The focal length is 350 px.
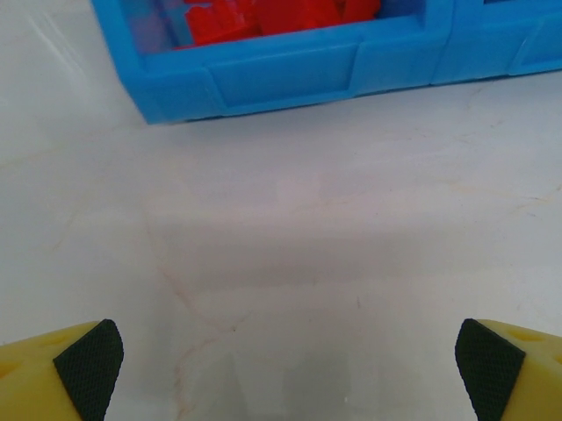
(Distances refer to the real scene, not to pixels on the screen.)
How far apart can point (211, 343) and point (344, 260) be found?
0.073 m

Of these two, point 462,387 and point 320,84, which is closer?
point 462,387

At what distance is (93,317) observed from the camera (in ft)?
0.544

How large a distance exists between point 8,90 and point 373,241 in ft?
0.874

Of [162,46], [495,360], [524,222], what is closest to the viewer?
[495,360]

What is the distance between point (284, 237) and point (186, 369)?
7.5 cm

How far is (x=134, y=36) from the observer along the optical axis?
15.3 centimetres

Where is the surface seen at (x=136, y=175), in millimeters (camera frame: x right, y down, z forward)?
(-84, -20, 199)

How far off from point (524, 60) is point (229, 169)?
0.160 metres

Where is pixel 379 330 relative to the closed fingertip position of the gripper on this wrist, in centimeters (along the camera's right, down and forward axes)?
(4.2, 1.8, 5.9)

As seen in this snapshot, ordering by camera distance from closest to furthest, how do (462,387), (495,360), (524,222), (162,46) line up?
(495,360) → (462,387) → (524,222) → (162,46)

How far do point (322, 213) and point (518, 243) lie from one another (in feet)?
0.309

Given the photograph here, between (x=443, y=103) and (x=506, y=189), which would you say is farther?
(x=443, y=103)

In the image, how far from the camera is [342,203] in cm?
18.0

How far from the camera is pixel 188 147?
20.5 cm

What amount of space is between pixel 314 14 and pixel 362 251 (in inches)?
4.92

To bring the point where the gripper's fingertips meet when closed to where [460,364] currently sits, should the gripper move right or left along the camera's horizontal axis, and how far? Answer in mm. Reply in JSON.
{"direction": "right", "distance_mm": 47}

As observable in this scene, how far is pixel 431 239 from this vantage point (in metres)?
0.168

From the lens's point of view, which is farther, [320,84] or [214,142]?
[214,142]

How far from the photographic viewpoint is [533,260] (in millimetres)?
159

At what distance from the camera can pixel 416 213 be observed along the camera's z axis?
17.4cm

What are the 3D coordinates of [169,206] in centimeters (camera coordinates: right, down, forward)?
(-6.1, -0.2, 18.9)

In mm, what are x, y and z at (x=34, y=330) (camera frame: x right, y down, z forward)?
(-120, 58, 166)

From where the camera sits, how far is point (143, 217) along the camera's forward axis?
0.187m

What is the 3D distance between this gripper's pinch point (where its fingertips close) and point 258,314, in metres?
0.069

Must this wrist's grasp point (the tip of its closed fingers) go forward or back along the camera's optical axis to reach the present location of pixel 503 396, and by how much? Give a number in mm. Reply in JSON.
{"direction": "back", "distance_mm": 19}

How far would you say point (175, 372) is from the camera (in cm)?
15.2
